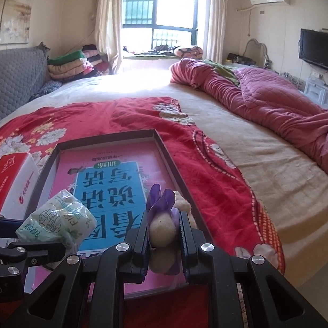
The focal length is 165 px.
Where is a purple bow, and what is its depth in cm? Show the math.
Pixel: (161, 202)
Endpoints: (146, 206), (173, 206)
Span in pixels = 173 − 146 = 27 px
Physical span ≈ 1.9 cm
Depth = focal length × physical span ÷ span in pixels = 165 × 1.9 ÷ 27 = 11.6 cm
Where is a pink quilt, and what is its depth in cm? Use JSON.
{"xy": [290, 110], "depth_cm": 46.4}
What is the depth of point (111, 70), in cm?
211.0
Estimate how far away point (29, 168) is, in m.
0.188
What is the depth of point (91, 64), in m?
1.559
